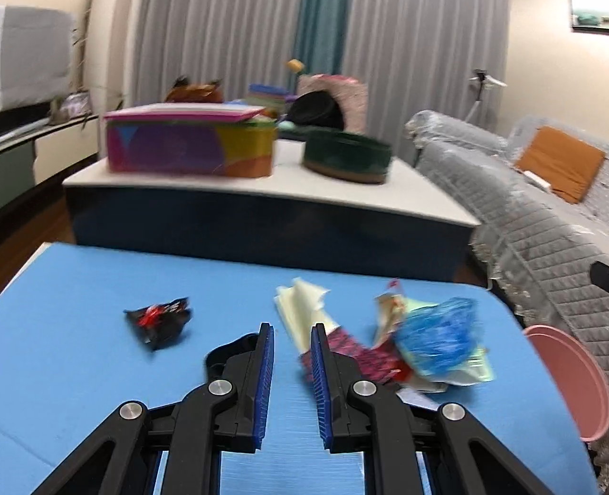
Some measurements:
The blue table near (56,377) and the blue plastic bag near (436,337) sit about 33.2 cm from each other.
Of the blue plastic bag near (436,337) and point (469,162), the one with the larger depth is point (469,162).
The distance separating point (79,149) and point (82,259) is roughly 137.6 cm.
